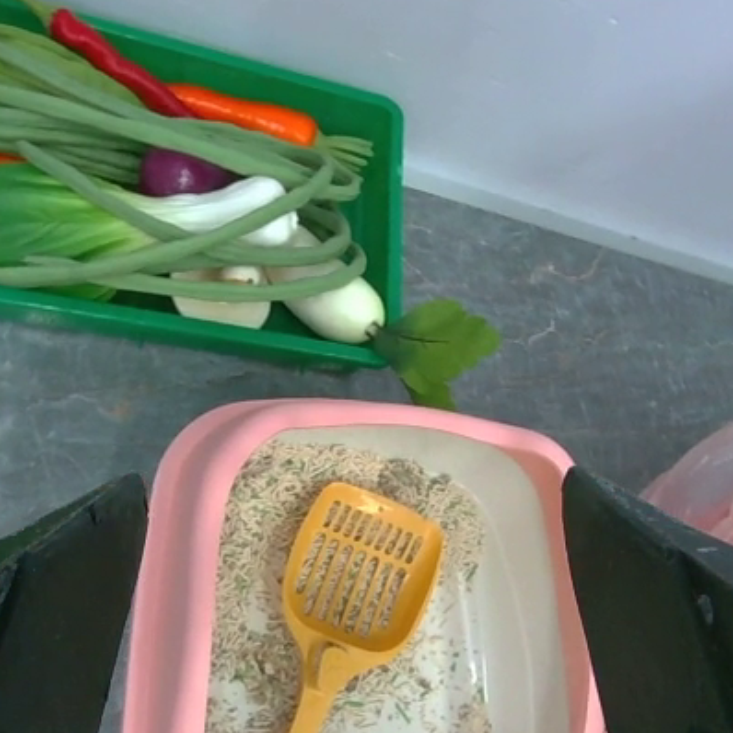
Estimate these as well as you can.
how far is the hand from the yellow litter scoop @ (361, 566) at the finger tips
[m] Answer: 0.390 m.
